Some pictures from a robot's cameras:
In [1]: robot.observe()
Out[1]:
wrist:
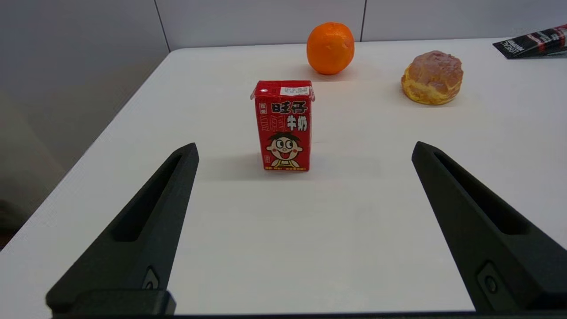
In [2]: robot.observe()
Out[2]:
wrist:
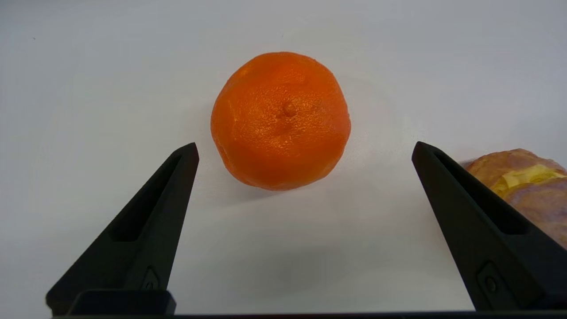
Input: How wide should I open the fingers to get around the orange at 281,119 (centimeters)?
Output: Roughly 6.9 cm.
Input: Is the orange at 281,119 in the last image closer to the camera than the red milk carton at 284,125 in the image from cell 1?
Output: Yes.
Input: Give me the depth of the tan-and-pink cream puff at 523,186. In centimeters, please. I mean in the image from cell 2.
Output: Roughly 15.5 cm.
